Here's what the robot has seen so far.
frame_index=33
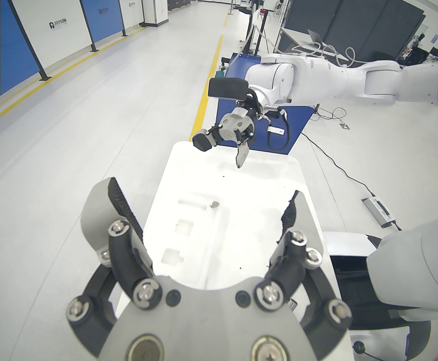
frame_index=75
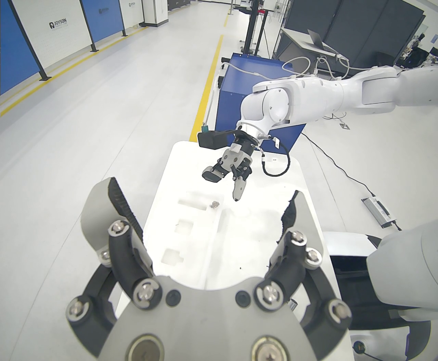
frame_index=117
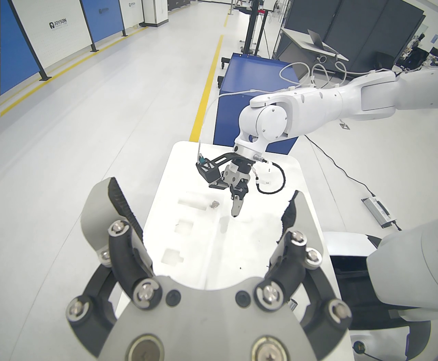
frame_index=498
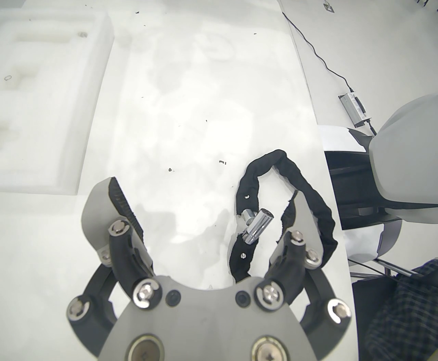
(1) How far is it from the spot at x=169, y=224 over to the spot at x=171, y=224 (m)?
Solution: Around 0.003 metres, point to point.
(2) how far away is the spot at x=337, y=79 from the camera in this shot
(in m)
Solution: Looks like 1.320 metres.
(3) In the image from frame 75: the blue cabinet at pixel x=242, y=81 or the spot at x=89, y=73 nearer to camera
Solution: The blue cabinet at pixel x=242, y=81 is the nearer one.
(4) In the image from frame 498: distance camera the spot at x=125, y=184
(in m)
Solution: I'd estimate 0.228 metres.
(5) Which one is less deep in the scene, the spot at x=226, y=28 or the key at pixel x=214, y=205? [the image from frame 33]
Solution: The key at pixel x=214, y=205 is in front.
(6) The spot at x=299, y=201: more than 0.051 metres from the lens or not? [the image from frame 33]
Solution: yep
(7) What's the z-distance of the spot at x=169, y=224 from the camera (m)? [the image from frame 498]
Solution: Its depth is about 0.227 metres.
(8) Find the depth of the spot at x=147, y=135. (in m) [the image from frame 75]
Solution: Somewhere near 1.701 metres.
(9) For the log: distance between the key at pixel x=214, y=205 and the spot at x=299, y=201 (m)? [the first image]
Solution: Somewhere around 0.476 metres.
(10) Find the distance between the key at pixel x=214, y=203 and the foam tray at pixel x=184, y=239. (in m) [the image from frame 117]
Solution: Best guess: 0.166 metres.
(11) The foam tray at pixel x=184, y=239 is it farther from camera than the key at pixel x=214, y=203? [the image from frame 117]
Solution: nope
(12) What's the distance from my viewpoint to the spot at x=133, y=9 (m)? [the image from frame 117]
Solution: Estimated at 4.093 metres.
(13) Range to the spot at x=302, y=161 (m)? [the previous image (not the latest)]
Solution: The camera is 1.709 metres from the spot at x=302, y=161.
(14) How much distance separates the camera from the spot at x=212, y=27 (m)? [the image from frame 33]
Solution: Depth: 5.210 metres.
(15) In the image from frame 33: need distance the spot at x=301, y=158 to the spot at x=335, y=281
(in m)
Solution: 1.518 metres
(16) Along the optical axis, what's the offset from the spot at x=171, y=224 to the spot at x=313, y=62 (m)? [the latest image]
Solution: 1.077 metres farther.
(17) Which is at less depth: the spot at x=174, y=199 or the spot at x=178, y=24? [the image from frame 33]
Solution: The spot at x=174, y=199, by the look of it.
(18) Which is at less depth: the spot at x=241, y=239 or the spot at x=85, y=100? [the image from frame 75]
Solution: the spot at x=241, y=239
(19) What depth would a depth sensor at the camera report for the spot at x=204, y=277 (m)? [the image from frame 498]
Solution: Somewhere near 0.220 metres.
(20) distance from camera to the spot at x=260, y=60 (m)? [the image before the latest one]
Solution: Depth: 1.051 metres.
